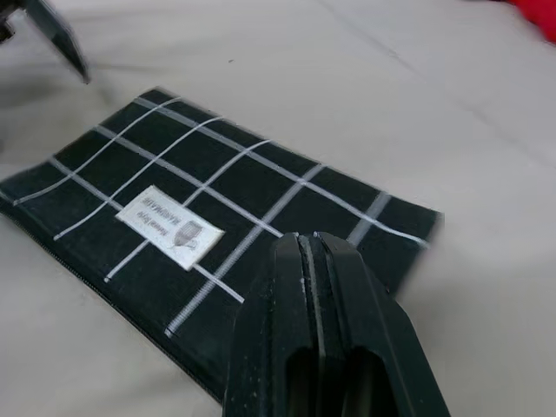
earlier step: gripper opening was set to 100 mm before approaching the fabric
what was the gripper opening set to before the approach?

the gripper opening was set to 100 mm.

How far away does the spot at (130,175) sit from the point where this was shot, in millimetres?

approx. 199 mm

Does the spot at (106,372) fall at a range of less than 94 mm from the camera? Reply YES or NO.

NO

closer to camera: the spot at (308,321) or the spot at pixel (200,216)?

the spot at (308,321)

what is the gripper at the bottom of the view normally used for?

gripping and picking things up

Relative to the camera, is the spot at (387,317) nearer than the spot at (252,243)? Reply YES or NO.

YES

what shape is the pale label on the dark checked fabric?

rectangular

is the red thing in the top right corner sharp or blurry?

blurry

